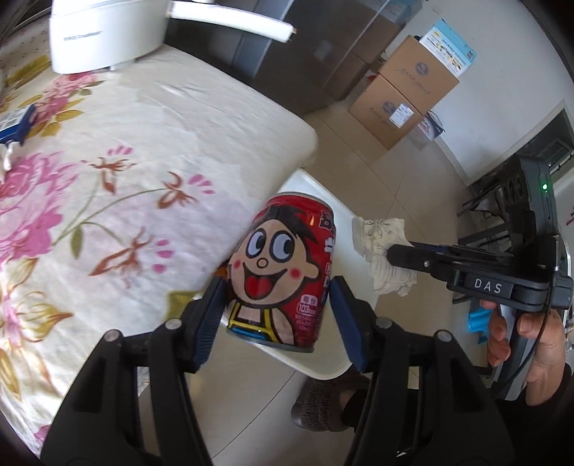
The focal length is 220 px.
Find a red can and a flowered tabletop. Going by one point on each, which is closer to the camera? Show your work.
Red can: at (283, 272), depth ≈ 10.3 cm
Flowered tabletop: at (108, 186), depth ≈ 14.0 cm
Comparison: 10.3 < 14.0
Answer: red can
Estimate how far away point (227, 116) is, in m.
0.23
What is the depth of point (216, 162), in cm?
19.4
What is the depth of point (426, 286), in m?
0.76
